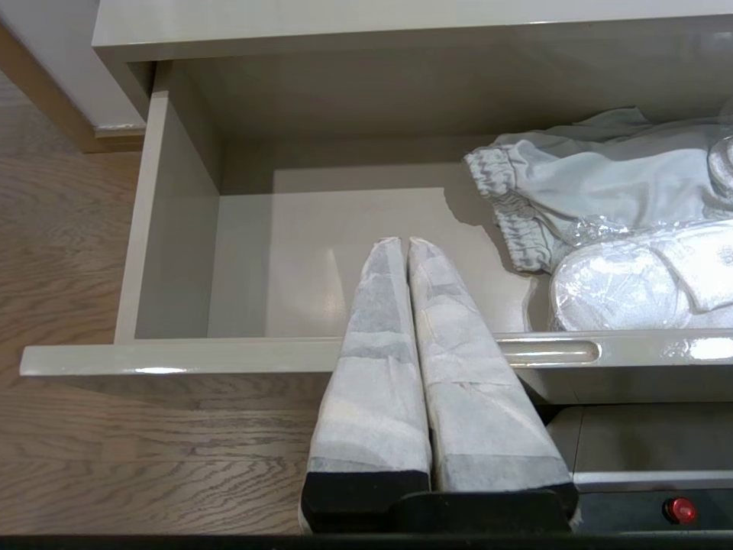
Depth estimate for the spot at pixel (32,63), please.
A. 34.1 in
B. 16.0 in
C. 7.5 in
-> A
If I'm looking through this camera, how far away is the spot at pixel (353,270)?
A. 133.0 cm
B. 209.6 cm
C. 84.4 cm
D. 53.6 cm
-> D
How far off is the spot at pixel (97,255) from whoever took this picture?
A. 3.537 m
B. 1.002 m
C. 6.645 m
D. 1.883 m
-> B
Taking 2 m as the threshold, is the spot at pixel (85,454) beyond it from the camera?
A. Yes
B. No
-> B
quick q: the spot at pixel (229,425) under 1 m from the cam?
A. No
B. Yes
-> B
